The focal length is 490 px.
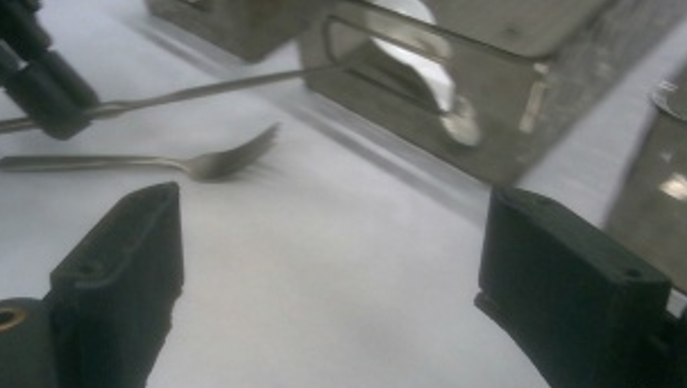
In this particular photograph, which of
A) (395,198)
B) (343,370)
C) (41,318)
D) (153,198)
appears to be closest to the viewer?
(41,318)

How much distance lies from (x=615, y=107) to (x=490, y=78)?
0.118 metres

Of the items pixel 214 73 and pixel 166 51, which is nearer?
pixel 214 73

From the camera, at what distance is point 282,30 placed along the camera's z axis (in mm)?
348

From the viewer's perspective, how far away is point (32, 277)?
23.1 centimetres

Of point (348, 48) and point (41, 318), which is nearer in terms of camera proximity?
point (41, 318)

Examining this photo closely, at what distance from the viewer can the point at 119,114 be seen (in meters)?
0.313

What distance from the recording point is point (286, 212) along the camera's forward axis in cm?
25.2

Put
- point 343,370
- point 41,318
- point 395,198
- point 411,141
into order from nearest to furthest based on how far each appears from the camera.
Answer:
point 41,318
point 343,370
point 395,198
point 411,141

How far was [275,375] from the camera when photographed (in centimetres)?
19.5

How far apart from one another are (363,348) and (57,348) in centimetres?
15.3

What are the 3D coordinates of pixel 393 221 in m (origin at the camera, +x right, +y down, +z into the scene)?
(0.023, 0.013, 0.244)

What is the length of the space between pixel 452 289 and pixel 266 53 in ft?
0.710

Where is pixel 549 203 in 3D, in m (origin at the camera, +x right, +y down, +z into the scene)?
(0.037, 0.002, 0.094)

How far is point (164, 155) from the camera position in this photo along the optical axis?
28.8 cm

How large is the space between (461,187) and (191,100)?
18.3cm

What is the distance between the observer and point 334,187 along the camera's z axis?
261 millimetres

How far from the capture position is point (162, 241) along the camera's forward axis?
8.4 centimetres

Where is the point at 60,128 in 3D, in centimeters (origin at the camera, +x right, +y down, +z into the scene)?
(-15.0, -3.5, 24.5)

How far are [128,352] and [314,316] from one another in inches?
5.79

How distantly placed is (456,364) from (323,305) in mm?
58

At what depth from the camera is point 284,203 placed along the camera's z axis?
255 mm

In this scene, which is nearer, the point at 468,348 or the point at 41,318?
the point at 41,318
